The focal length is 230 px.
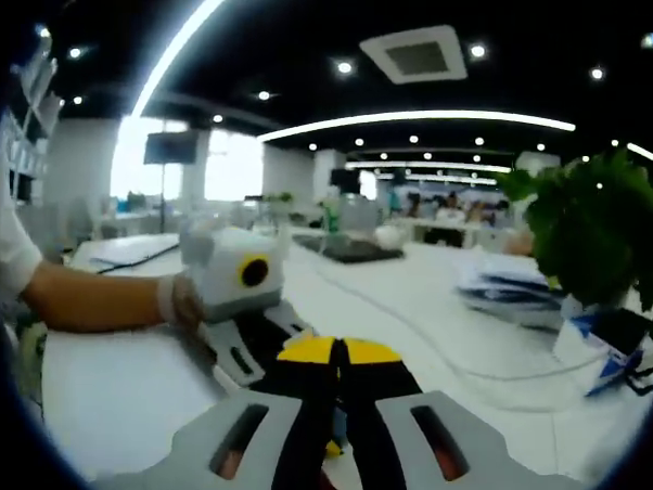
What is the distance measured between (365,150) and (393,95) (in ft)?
8.13

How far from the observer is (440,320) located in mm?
297

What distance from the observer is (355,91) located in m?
3.12

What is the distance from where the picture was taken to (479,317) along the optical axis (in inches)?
11.43

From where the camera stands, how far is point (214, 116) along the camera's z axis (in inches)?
153.07

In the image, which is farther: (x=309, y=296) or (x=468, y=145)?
(x=468, y=145)

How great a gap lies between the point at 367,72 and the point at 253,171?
11.501 feet

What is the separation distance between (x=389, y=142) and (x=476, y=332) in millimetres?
5770

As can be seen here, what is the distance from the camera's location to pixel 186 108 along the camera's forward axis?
345.9cm

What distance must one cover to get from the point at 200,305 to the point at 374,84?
3710 millimetres

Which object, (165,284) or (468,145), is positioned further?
(468,145)

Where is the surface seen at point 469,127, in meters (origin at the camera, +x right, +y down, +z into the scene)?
(2.984, -2.439, 3.686)

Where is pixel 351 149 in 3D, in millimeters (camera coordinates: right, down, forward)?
(676, -2575, 5792)

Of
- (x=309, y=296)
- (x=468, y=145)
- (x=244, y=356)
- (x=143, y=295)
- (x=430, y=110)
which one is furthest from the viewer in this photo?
(x=468, y=145)

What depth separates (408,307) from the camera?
13.63 inches

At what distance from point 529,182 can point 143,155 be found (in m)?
2.62

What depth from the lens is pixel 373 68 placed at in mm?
2395

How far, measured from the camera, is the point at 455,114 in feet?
9.81

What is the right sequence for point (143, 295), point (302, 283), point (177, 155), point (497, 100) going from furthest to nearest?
1. point (497, 100)
2. point (177, 155)
3. point (302, 283)
4. point (143, 295)

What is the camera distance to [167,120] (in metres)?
3.24

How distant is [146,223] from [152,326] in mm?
2294

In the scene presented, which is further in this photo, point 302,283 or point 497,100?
point 497,100

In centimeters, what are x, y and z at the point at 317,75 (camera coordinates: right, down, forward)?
(-15.9, -249.0, 272.3)
